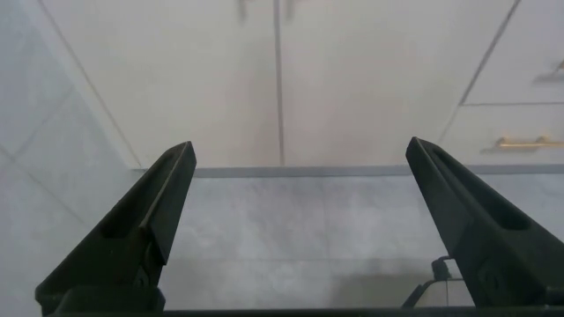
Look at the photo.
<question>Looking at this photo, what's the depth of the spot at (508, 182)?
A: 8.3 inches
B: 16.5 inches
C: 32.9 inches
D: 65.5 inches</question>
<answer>C</answer>
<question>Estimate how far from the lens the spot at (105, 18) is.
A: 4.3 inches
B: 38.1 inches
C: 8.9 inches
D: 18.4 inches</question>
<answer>D</answer>
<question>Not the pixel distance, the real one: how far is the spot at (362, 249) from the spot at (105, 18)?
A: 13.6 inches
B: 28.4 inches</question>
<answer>B</answer>
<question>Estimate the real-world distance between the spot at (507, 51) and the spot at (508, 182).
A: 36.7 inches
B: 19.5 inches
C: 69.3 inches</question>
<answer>B</answer>
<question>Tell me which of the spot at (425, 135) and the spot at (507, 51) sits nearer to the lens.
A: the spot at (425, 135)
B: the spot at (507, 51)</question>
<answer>B</answer>
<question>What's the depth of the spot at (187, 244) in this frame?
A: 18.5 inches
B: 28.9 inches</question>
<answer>B</answer>
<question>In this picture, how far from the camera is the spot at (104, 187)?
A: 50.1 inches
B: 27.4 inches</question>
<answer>B</answer>
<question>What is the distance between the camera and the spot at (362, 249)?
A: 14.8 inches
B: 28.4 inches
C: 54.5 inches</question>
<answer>B</answer>
